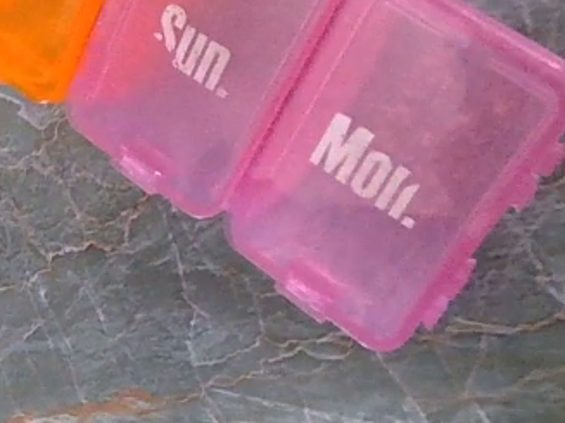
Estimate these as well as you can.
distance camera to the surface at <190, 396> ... 0.123 meters
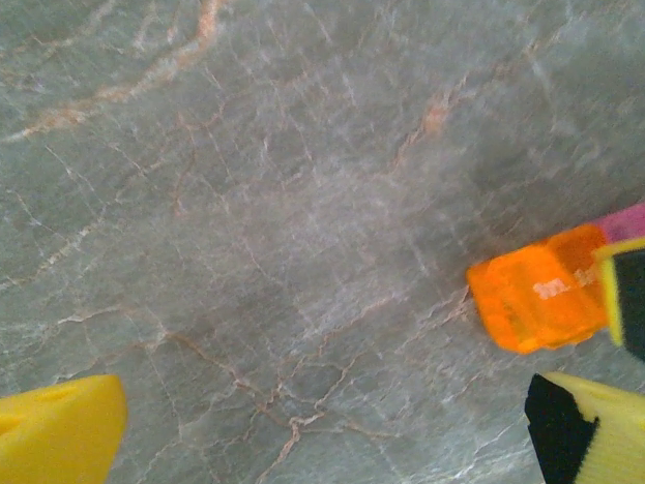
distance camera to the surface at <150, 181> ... 0.172 meters
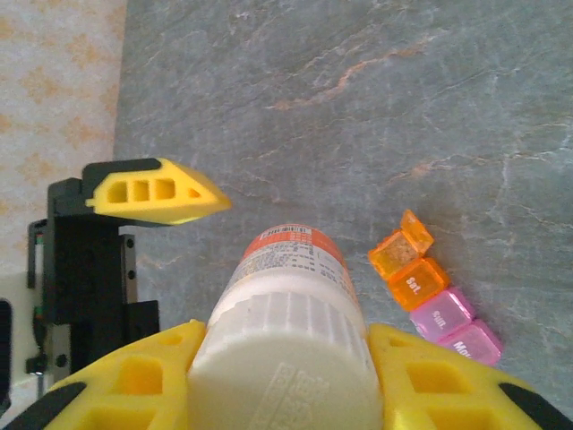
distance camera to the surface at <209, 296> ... 0.470 meters
